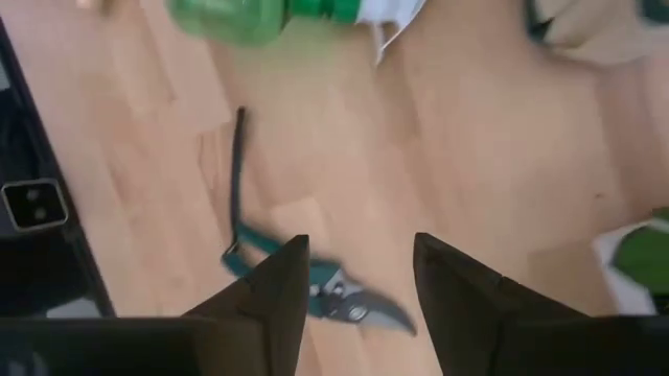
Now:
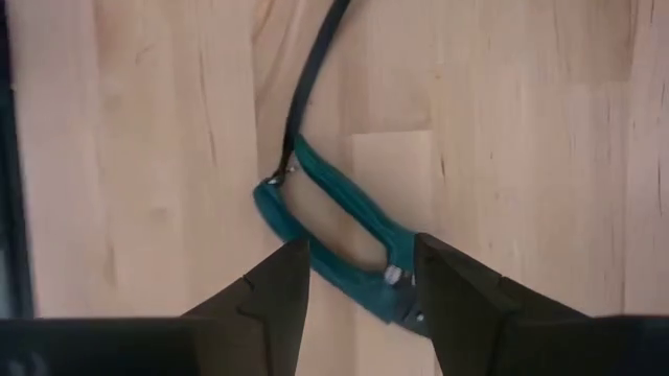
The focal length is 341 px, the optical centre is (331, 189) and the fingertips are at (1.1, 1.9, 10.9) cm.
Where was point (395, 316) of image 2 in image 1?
[324, 314]
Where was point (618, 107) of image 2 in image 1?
[419, 155]
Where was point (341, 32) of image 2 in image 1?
[246, 148]
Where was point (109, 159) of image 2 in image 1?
[141, 254]
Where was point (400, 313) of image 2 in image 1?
[325, 311]
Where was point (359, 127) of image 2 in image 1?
[271, 203]
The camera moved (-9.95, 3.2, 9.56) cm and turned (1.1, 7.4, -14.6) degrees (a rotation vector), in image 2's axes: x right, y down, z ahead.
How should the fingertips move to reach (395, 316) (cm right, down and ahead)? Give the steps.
Match in image 1: (324, 314)
Lens distortion: small
With the camera's turn undone = (324, 314) rotated by (-1.1, -7.4, 14.6) degrees = (247, 312)
Parallax in x = 247 - 395 = -148 px
Pixels from centre = 247 - 331 = -84 px
Depth = (focal length × move right - pixels from centre × move ahead) / parallax = (341 × (-9.95) - (-84) × 9.56) / (-148) = (-3392.95 - (-803.04)) / (-148) = -2589.91 / (-148) = 17.5 cm
Right of the camera = (x - centre x) × depth / focal length = (395 - 331) × 17.5 / 341 = 3.3 cm
Down from the camera = (y - centre y) × depth / focal length = (316 - 189) × 17.5 / 341 = 6.5 cm
Offset = (right, down, depth) - fingertips = (3.3, 6.5, 17.5) - (1.1, 1.9, 10.9) = (2.2, 4.6, 6.6) cm
Between the fingers? no
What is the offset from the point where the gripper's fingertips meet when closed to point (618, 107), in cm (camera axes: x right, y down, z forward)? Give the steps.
Match in image 1: (419, 155)
Lens distortion: small
With the camera's turn undone = (419, 155) rotated by (-1.1, -7.4, 14.6) degrees = (378, 179)
Parallax in x = 378 - 618 = -240 px
Pixels from centre = 378 - 331 = 47 px
Depth = (focal length × move right - pixels from centre × move ahead) / parallax = (341 × (-9.95) - 47 × 9.56) / (-240) = (-3392.95 - 449.32) / (-240) = -3842.27 / (-240) = 16.0 cm
Right of the camera ≈ 13.7 cm
Down from the camera ≈ -3.9 cm
Offset = (right, down, depth) - fingertips = (13.7, -3.9, 16.0) - (1.1, 1.9, 10.9) = (12.6, -5.8, 5.1) cm
Between the fingers? no
